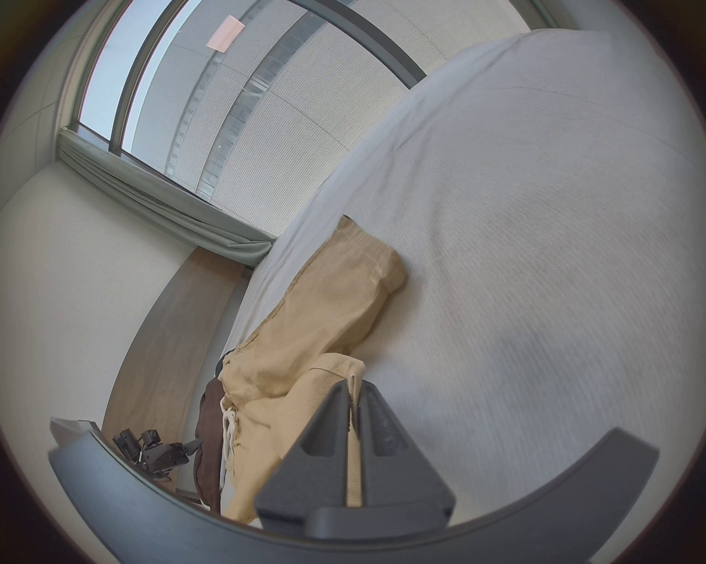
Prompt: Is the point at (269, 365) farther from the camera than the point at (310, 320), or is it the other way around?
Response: the point at (310, 320)

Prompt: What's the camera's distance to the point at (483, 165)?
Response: around 13.7 centimeters

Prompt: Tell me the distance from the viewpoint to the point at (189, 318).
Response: around 86.1 centimeters

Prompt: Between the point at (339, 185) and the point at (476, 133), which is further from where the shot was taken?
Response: the point at (339, 185)

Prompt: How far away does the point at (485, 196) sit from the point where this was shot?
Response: around 12.5 centimeters

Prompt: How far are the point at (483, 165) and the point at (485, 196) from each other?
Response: around 4.5 centimeters

